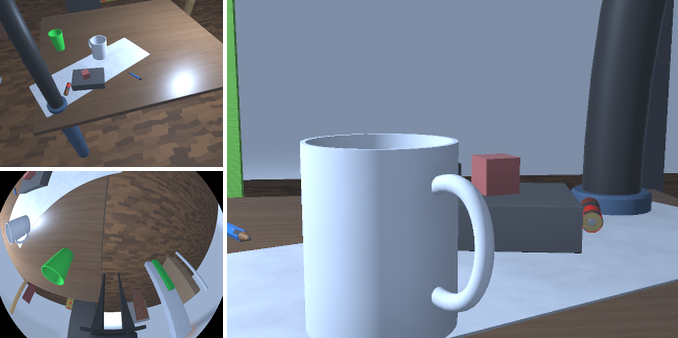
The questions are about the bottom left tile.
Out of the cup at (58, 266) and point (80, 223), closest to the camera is the cup at (58, 266).
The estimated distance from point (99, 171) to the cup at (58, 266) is 27.9 cm.
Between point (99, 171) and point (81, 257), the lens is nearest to point (99, 171).
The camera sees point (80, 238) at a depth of 21.9 cm.
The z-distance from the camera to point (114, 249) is 103.0 cm.
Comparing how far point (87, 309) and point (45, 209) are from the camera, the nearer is point (45, 209).
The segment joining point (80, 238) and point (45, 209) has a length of 17.6 cm.
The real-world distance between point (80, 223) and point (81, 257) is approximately 12.6 cm.
